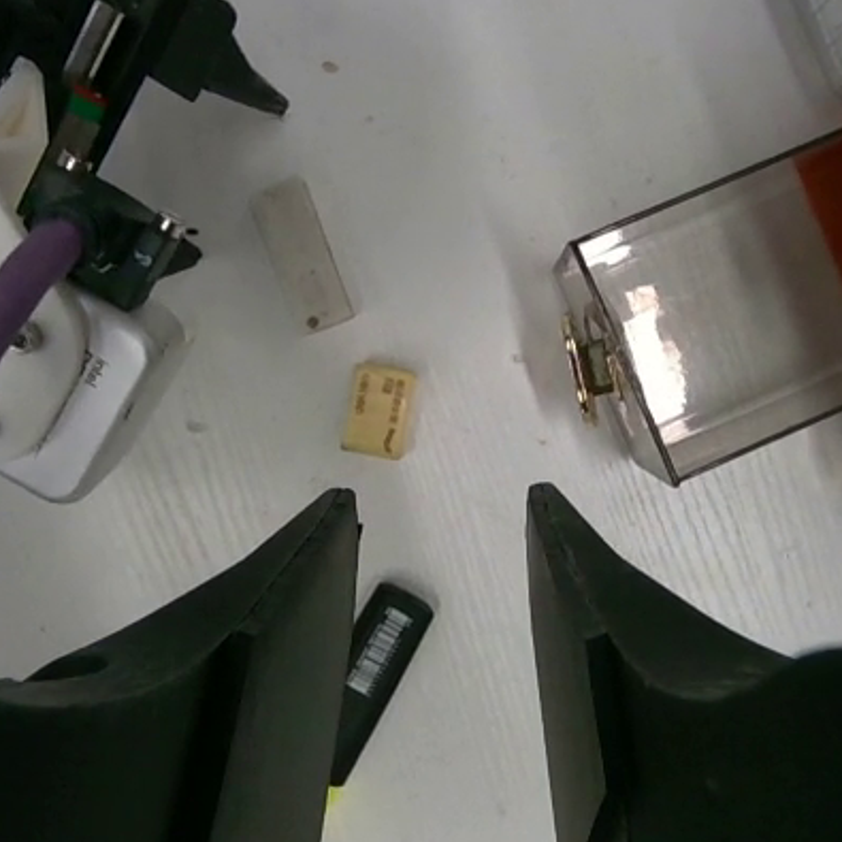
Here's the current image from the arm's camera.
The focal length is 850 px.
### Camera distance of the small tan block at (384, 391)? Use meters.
approximately 0.305 meters

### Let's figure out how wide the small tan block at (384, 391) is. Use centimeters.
approximately 2.1 centimeters

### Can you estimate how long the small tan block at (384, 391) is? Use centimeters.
approximately 3.2 centimeters

